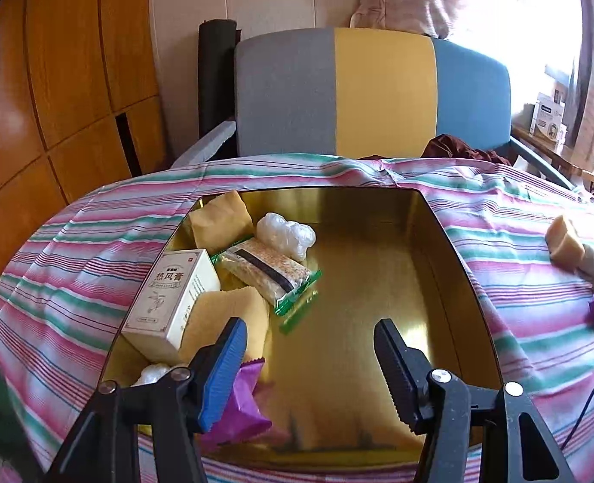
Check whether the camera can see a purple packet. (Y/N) Y
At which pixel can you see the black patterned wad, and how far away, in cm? black patterned wad not found
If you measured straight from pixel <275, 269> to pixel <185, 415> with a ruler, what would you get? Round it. about 19 centimeters
